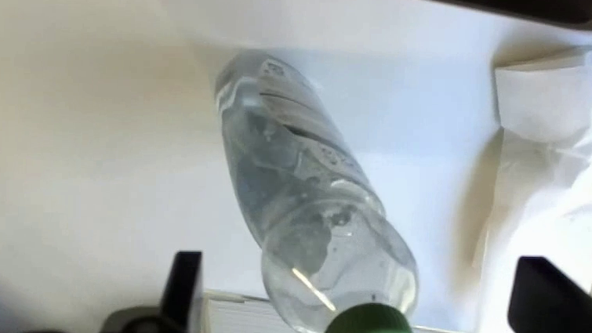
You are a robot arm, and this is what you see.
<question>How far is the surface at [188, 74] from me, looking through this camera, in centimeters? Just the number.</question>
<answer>35.1</answer>
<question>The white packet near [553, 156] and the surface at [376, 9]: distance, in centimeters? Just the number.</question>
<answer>15.4</answer>
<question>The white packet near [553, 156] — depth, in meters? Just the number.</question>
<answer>0.395</answer>
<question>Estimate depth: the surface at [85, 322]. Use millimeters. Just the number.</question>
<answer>429</answer>
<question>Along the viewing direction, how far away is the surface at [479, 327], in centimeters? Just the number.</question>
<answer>47.5</answer>
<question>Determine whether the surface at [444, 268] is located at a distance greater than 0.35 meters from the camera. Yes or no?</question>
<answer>yes</answer>
